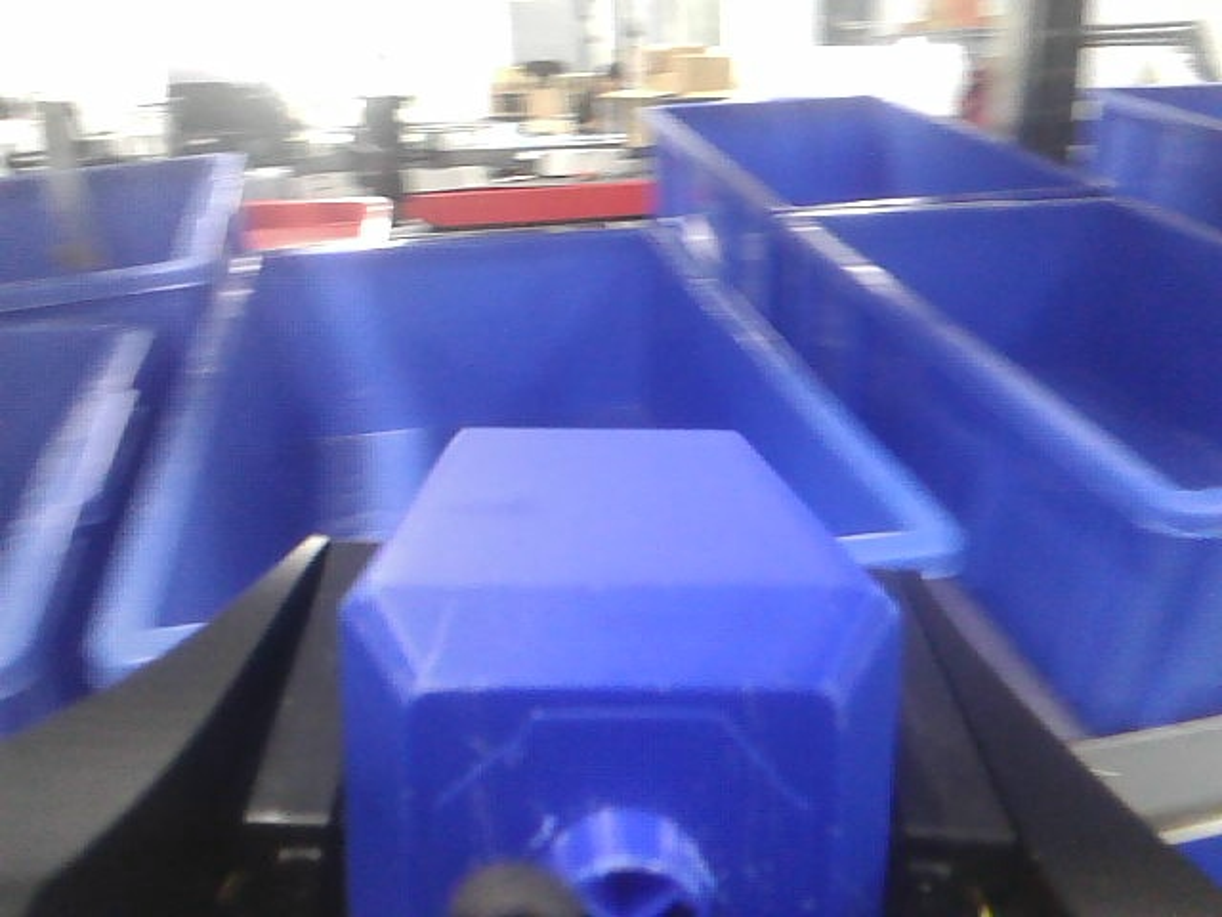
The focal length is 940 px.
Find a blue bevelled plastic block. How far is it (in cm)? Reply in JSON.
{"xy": [621, 673], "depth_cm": 6.9}
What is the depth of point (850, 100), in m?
1.267
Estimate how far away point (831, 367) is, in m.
0.749
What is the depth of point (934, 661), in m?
0.098
